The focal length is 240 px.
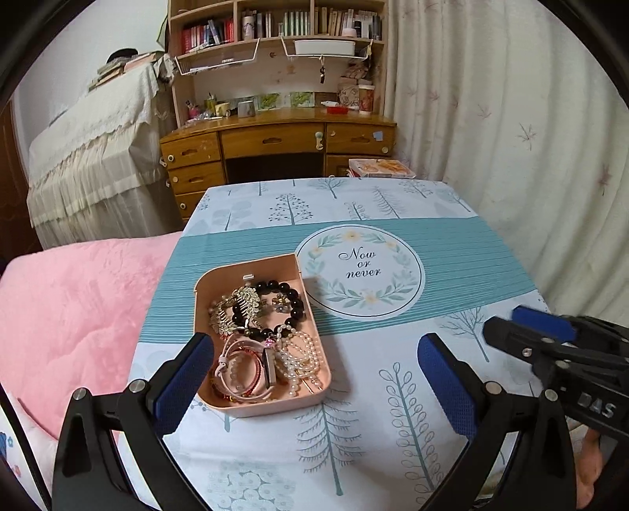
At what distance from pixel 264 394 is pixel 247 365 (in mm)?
48

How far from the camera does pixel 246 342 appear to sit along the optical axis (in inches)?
9.55

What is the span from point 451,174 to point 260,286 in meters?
0.717

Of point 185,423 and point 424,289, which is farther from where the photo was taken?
point 424,289

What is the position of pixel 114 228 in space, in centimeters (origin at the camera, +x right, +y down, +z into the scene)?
(-122.8, -23.5, 110.9)

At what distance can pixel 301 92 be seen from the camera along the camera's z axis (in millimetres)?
1259

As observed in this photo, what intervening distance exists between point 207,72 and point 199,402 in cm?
174.1

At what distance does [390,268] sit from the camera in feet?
1.167

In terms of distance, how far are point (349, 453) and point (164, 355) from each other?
0.241 m

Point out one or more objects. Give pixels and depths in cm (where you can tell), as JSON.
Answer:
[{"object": "orange-patterned box", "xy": [381, 168], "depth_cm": 91.3}, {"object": "bookshelf", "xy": [274, 24]}, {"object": "cream curtain", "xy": [511, 118]}, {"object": "tablecloth", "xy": [393, 452], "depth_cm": 17.4}, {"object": "pink quilt", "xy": [74, 314]}, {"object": "wooden desk", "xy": [274, 145], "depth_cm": 102.7}]

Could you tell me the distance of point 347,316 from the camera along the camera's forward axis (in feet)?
0.969

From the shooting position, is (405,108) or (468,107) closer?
(468,107)

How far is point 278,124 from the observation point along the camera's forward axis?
0.958 metres

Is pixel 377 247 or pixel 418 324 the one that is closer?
pixel 418 324

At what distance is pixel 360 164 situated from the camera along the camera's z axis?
3.037 feet

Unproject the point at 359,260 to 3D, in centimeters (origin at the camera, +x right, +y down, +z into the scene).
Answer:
(7.1, -0.9, 36.9)

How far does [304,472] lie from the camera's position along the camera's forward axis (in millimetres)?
165

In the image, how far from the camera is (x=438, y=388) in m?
0.082
